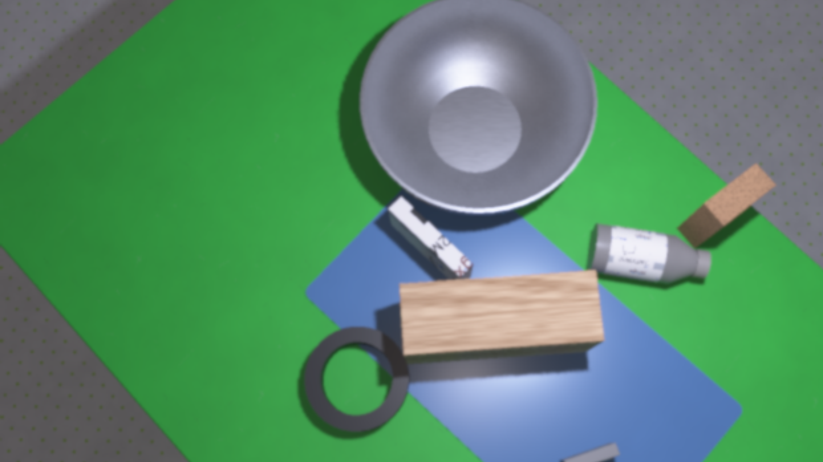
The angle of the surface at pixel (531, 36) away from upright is 32°.
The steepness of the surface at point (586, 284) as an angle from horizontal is 0°.
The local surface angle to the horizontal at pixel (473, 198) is 40°.
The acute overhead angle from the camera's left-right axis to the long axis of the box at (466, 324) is 4°.
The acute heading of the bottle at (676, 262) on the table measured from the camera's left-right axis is 10°.
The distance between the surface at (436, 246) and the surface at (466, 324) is 3.8 in.
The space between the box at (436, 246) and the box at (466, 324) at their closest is 0.3 in.
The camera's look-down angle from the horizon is 75°.
